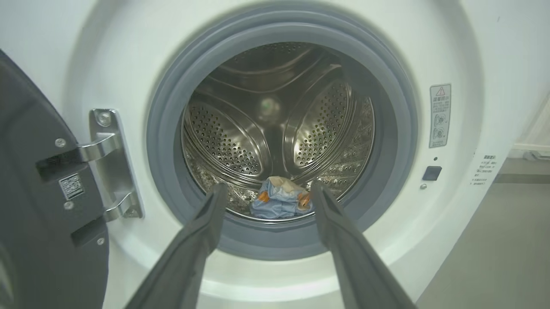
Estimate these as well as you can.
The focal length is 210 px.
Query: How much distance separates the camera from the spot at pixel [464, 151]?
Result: It's about 27.2cm away.
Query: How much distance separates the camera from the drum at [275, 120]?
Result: It's about 57.6cm away.
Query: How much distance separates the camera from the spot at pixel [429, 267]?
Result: It's about 35.6cm away.
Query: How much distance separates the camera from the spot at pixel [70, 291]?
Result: It's about 18.5cm away.
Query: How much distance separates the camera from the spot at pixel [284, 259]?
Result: It's about 33.5cm away.
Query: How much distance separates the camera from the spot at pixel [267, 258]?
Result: It's about 33.2cm away.
